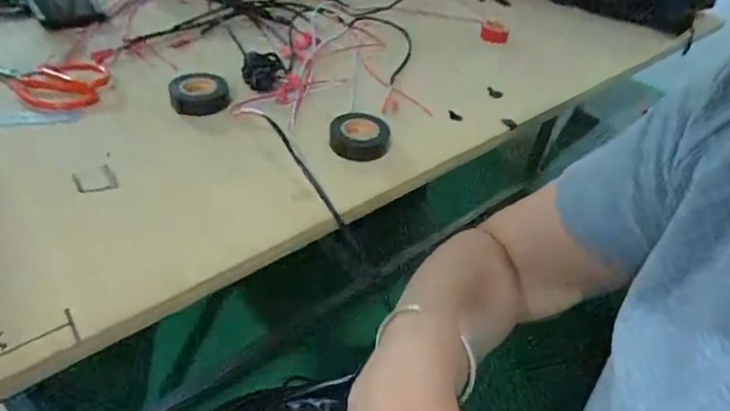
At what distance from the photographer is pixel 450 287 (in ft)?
1.165

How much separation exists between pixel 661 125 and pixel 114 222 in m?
0.437

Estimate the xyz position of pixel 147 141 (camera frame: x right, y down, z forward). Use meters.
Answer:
(-0.202, -0.060, 0.438)

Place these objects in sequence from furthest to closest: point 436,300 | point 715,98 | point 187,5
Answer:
point 187,5 > point 436,300 > point 715,98

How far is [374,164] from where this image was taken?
44.2 centimetres

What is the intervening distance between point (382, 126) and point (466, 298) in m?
0.192

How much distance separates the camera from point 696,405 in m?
0.199

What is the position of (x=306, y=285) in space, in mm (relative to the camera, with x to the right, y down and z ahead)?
(-65, 89, 524)

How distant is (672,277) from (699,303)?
1.9 centimetres

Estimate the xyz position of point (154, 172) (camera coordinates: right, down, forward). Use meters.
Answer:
(-0.196, -0.031, 0.438)

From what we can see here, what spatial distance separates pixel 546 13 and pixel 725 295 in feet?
3.116

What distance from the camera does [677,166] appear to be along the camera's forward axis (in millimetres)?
239

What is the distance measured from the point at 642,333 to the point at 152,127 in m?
0.427

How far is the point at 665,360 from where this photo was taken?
21.8 centimetres

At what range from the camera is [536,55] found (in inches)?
39.99

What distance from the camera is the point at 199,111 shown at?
0.489 meters

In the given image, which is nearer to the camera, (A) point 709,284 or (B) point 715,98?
(A) point 709,284

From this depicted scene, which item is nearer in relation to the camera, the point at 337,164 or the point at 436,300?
the point at 436,300

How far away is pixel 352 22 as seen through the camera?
0.696m

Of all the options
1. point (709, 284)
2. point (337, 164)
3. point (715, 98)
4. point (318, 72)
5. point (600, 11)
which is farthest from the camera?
point (600, 11)

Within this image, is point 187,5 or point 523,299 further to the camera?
point 187,5

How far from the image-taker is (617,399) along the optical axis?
23.1cm

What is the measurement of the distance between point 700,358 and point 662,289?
38 mm
